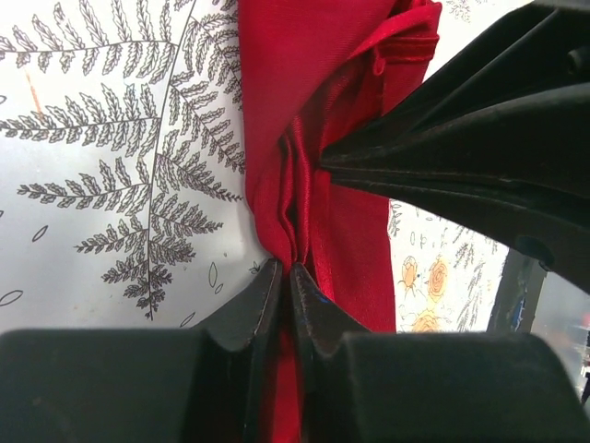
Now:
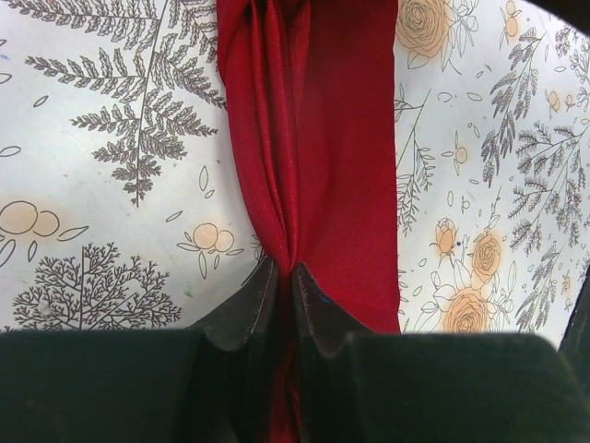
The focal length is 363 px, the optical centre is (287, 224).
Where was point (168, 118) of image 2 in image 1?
[175, 222]
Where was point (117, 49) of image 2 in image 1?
[118, 158]
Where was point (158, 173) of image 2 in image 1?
[169, 280]
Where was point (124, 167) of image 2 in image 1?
[136, 283]
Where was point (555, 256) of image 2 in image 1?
[483, 265]
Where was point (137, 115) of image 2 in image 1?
[145, 226]
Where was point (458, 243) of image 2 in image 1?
[418, 275]
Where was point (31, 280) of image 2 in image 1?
hidden
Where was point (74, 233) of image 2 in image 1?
hidden
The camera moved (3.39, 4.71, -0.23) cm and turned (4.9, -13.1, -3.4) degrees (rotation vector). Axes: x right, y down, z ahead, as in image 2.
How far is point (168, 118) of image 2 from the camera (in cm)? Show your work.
Same point in image 1: (175, 222)
Lens distortion: small
With the camera's turn undone = (175, 222) rotated by (-4.9, 13.1, 3.4) degrees = (261, 249)
Disparity in y = 249 − 118 = 131 px
Pixels from centre = 249 − 224 = 25 px
Depth = (focal length × move down − pixels from centre × move ahead) ÷ disparity = (363 × 4.71 − 25 × (-0.23)) ÷ 131 = (1709.73 − (-5.75)) ÷ 131 = 1715.48 ÷ 131 = 13.1 cm
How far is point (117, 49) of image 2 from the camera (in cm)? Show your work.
Same point in image 1: (118, 158)
Lens distortion: small
With the camera's turn undone = (118, 158) rotated by (-4.9, 13.1, 3.4) degrees = (215, 187)
Disparity in y = 187 − 49 = 138 px
Pixels from centre = 187 − 224 = -37 px
Depth = (focal length × move down − pixels from centre × move ahead) ÷ disparity = (363 × 4.71 − (-37) × (-0.23)) ÷ 138 = (1709.73 − 8.51) ÷ 138 = 1701.22 ÷ 138 = 12.3 cm
